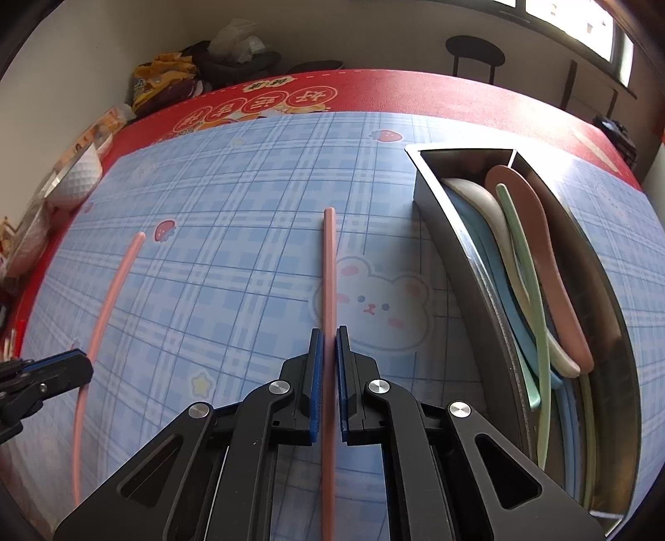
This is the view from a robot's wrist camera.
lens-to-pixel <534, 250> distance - 12 cm
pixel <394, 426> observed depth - 6 cm
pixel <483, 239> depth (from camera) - 12 cm
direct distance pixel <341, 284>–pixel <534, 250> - 12 cm
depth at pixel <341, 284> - 15 cm
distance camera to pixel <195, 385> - 13 cm
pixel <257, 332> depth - 14 cm
